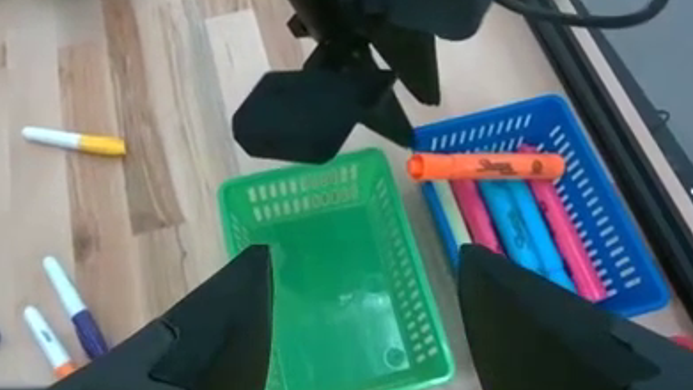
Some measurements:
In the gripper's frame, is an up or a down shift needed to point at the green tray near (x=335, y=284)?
down
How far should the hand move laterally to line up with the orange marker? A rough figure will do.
10 cm to the right
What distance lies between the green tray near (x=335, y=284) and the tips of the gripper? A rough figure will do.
30 cm
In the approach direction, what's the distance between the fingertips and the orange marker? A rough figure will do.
26 cm
